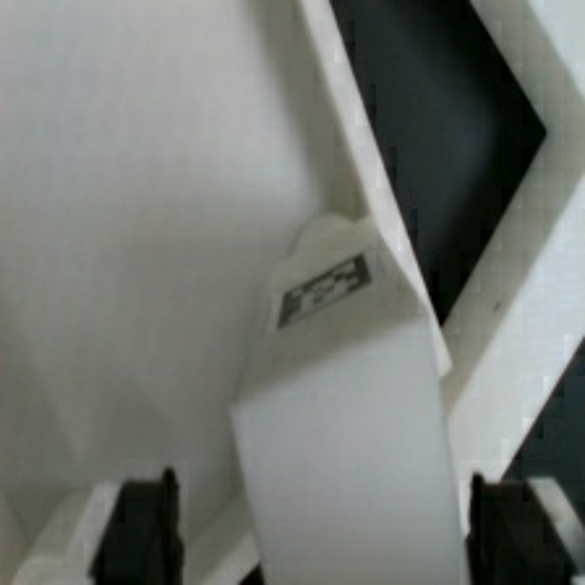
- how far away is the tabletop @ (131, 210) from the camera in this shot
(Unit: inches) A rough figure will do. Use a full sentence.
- Seen from the camera, the tabletop @ (131, 210) lies at a depth of 6 in.
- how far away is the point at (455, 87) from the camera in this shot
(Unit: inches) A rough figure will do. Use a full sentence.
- Seen from the camera, the point at (455, 87) lies at a depth of 6 in.
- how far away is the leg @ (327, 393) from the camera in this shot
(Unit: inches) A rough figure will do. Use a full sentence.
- Seen from the camera, the leg @ (327, 393) lies at a depth of 3 in.
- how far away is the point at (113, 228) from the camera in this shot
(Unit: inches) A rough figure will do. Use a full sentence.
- Seen from the camera, the point at (113, 228) lies at a depth of 6 in.
